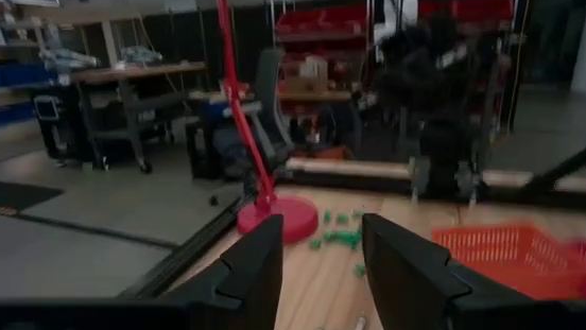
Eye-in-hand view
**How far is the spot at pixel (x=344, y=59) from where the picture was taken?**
312.4 centimetres from the camera.

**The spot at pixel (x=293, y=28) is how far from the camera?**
That's 378.0 centimetres.

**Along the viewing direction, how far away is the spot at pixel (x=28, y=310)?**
3.4 centimetres, roughly.

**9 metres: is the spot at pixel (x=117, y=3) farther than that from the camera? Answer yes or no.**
no

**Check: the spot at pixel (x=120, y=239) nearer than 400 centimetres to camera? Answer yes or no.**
yes

